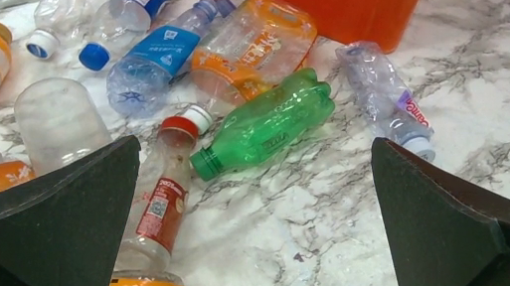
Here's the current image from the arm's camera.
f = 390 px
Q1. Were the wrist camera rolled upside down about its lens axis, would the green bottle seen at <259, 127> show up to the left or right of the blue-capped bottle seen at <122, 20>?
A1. Left.

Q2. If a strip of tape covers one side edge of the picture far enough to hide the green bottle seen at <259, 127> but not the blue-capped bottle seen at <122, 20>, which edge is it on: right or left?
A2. Right.

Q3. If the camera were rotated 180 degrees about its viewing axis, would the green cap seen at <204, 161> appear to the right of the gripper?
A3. Yes.

